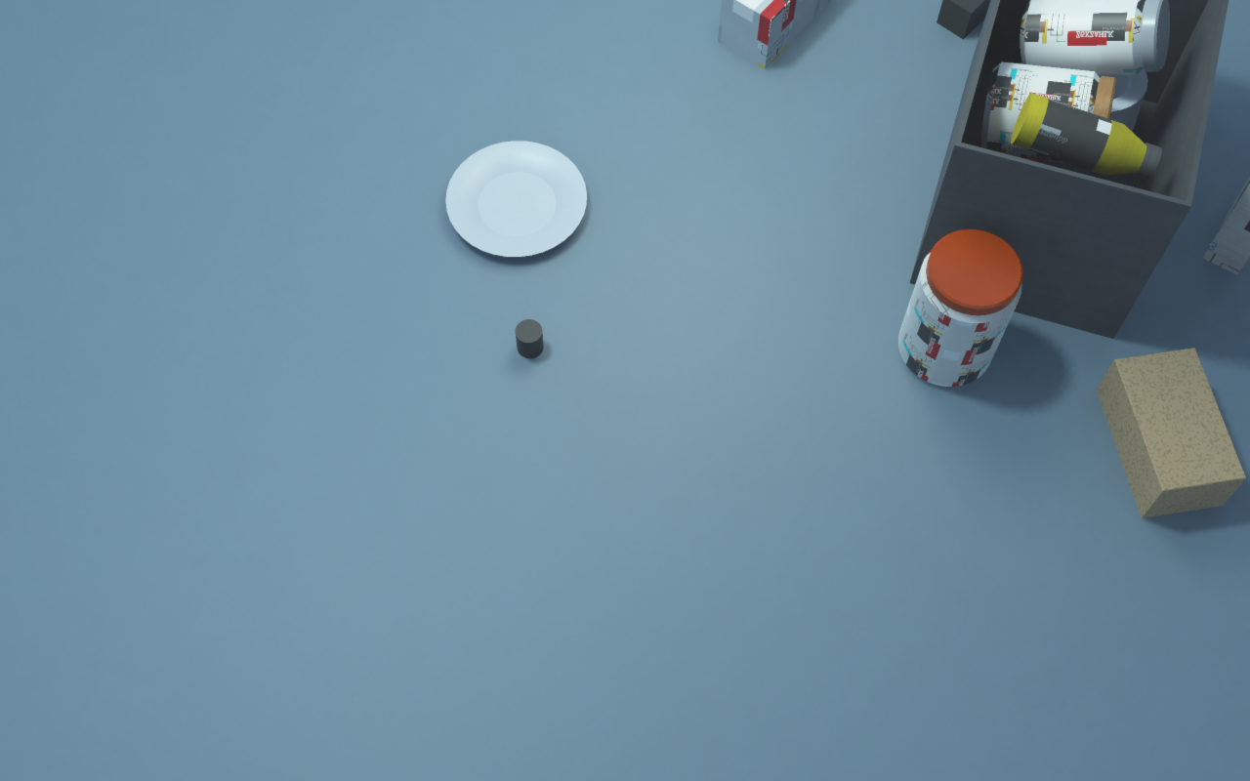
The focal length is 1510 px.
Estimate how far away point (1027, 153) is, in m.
1.393
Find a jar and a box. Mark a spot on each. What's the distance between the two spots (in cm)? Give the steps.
Jar: pixel (1097, 35), depth ≈ 138.2 cm
Box: pixel (1169, 432), depth ≈ 133.3 cm
Gap in the image plane ≈ 36.5 cm
Depth gap = 138.2 − 133.3 = 4.9 cm
Distance = √(gap in the image plane² + depth gap²) = √(36.5² + 4.9²) = 36.8 cm
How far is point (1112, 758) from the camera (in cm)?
125.8
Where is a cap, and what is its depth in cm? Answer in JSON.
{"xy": [529, 339], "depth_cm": 140.7}
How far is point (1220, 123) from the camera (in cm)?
157.0
